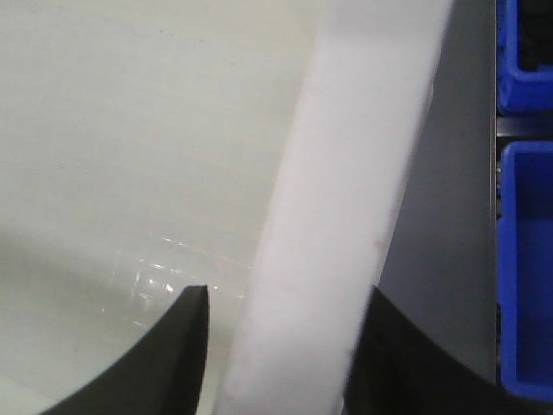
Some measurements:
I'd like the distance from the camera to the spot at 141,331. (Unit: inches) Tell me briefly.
From where the picture was taken, the spot at 141,331 is about 8.0 in away.
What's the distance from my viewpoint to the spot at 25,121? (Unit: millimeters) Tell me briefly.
The camera is separated from the spot at 25,121 by 341 mm.
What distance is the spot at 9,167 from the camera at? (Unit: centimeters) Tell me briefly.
The z-distance from the camera to the spot at 9,167 is 34.0 cm.
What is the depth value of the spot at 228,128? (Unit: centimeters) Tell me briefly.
Measured from the camera, the spot at 228,128 is 30.4 cm away.
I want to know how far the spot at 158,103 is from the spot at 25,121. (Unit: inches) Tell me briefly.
Measured in 3D, the distance from the spot at 158,103 to the spot at 25,121 is 4.0 in.
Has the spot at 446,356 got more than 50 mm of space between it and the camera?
Yes.
